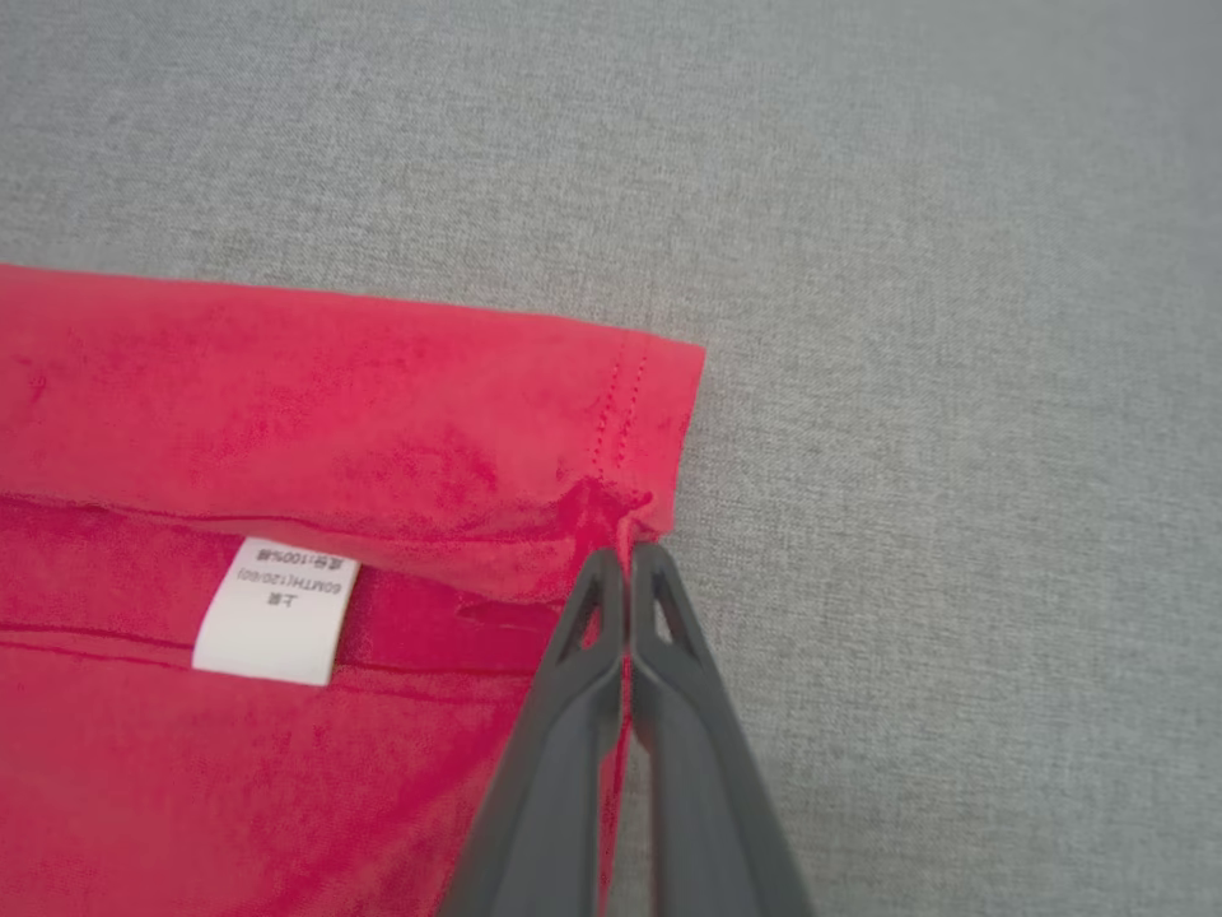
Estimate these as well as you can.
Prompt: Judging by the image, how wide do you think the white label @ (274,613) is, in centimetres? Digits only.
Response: 2.5

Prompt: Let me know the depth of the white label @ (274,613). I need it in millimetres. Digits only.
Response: 119

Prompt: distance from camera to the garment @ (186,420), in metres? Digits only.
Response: 0.124

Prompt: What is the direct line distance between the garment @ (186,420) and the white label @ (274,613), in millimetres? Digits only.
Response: 42

